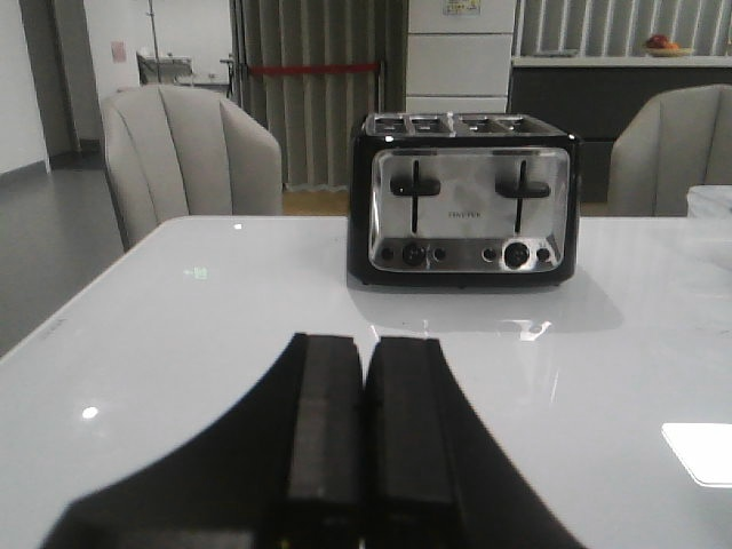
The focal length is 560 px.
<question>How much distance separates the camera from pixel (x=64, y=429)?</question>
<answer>About 0.420m</answer>
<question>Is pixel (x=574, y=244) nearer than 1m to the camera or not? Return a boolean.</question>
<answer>True</answer>
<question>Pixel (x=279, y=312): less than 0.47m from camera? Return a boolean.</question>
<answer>False</answer>
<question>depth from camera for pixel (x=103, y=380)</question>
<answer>About 0.482m</answer>
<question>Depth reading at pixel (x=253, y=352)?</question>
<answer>About 0.524m</answer>
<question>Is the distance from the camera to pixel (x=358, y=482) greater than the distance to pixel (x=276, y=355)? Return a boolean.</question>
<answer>False</answer>
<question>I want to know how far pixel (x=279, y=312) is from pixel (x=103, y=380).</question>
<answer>About 0.184m</answer>
